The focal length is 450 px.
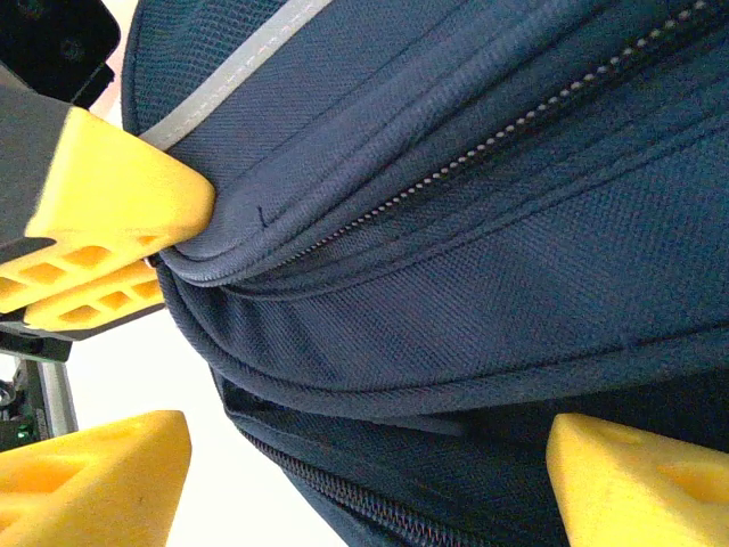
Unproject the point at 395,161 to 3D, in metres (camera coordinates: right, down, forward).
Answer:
(0.006, -0.021, 0.084)

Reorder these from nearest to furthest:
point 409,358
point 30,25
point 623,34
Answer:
point 623,34 → point 409,358 → point 30,25

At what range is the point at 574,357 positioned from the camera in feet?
0.264

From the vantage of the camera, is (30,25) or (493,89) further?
(30,25)

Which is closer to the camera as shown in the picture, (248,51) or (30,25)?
(248,51)

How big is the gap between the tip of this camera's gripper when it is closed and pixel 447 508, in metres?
0.023

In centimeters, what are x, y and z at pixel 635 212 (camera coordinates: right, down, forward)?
(4.9, -1.1, 8.0)

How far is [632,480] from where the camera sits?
66mm

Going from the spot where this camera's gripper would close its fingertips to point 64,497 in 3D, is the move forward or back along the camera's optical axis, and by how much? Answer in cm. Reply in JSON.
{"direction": "back", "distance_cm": 3.4}

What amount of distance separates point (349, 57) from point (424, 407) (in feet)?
0.247

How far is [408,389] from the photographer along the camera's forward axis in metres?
0.094

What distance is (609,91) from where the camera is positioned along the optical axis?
7.8 centimetres

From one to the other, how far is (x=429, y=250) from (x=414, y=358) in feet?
0.076

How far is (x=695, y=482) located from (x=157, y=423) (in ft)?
0.302

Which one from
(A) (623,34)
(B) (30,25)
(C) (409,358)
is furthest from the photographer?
(B) (30,25)

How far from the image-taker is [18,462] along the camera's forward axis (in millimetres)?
70

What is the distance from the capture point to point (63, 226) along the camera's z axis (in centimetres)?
9.6

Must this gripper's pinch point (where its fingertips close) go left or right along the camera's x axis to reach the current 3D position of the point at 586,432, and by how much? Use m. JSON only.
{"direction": "right", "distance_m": 0.039}

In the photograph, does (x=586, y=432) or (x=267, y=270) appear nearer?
(x=586, y=432)

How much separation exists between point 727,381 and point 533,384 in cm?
4.0

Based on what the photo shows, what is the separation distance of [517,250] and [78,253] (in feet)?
0.332

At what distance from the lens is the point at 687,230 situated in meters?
0.077

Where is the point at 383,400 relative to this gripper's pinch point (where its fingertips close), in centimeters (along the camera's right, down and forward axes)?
(0.3, -0.7, 0.2)

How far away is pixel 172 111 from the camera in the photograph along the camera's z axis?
12.1 cm

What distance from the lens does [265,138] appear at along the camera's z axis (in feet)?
0.347

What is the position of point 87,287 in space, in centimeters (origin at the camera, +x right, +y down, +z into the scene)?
(-7.5, 0.4, 12.1)

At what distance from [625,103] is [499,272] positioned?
0.037m
